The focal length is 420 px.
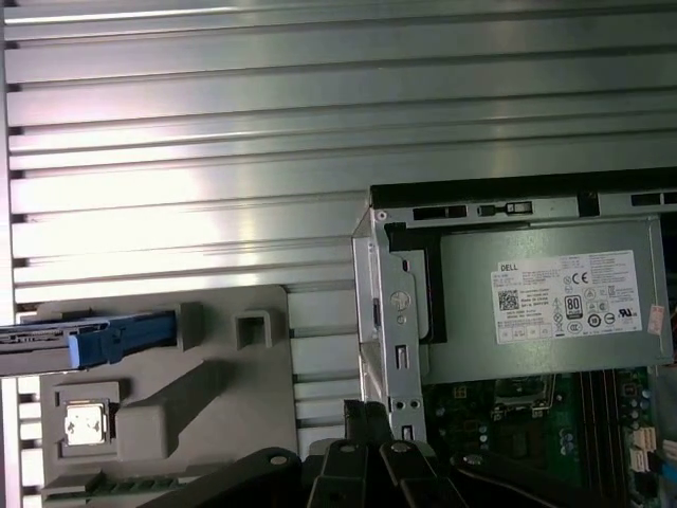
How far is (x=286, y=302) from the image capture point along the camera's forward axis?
36.8 centimetres

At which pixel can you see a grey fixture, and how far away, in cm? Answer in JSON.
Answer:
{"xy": [213, 391], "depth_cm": 34.4}

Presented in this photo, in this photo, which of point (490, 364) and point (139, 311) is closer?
point (490, 364)

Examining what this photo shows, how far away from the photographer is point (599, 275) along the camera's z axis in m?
0.218

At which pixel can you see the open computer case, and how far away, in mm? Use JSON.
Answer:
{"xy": [397, 318], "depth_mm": 200}

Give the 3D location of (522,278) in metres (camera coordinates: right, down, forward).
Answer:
(0.095, 0.010, 0.217)

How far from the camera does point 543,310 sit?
0.217 metres

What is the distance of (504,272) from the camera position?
0.711 ft

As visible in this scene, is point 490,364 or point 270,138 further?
point 270,138

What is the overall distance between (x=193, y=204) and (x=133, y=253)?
0.068 metres

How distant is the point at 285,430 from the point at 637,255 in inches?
11.46

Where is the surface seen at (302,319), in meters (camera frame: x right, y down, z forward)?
(-0.032, 0.053, 0.371)

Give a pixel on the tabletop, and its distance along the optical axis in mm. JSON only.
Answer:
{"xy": [213, 105], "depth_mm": 378}

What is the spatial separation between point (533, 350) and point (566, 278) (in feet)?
0.136

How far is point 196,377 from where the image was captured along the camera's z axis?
0.306 metres

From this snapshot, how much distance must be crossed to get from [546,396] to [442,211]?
23.2 centimetres

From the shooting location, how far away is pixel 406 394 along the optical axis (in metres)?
0.198

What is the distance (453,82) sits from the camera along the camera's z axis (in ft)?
1.258

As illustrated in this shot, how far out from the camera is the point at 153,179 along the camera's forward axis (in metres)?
0.374

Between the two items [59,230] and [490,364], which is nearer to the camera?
[490,364]

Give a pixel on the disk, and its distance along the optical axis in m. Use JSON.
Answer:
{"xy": [75, 340], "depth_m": 0.204}
